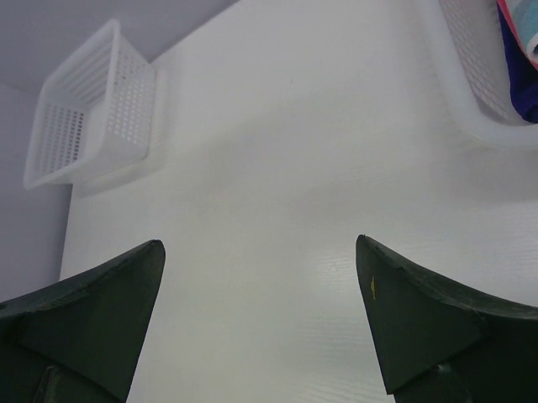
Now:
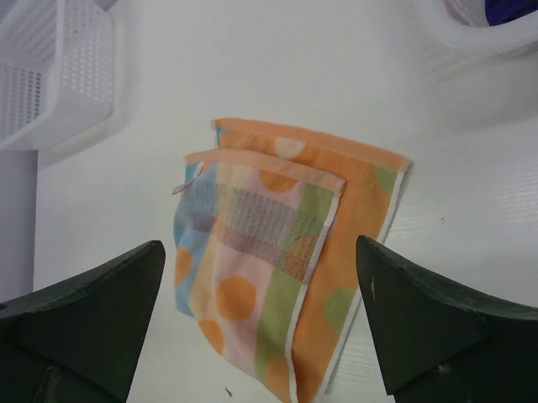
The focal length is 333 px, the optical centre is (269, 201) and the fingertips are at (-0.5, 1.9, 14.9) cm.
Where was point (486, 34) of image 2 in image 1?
[514, 132]
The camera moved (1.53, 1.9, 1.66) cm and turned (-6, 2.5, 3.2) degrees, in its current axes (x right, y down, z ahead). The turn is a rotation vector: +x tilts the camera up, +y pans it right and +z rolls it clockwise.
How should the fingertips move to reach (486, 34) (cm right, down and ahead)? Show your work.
In image 1: (514, 132)
Lens distortion: small
Without the rotation = (514, 132) rotated by (6, -2.5, -3.2) degrees = (494, 84)
Shift in y = 84 - 34 = 50 px
Pixels from centre = 84 - 201 = -117 px
Depth = (focal length * move down - pixels from centre * move ahead) / shift = (333 * 1.9 - (-117) * 1.66) / 50 = (632.7 - (-194.22)) / 50 = 826.92 / 50 = 16.5 cm
Right of the camera ~ 10.9 cm
Down from the camera ~ -8.4 cm
From the fingertips = (right, down, depth) - fingertips = (10.9, -8.4, 16.5) - (-0.5, 1.9, 14.9) = (11.4, -10.3, 1.6) cm
If I closed now, would that point be between the fingertips? no
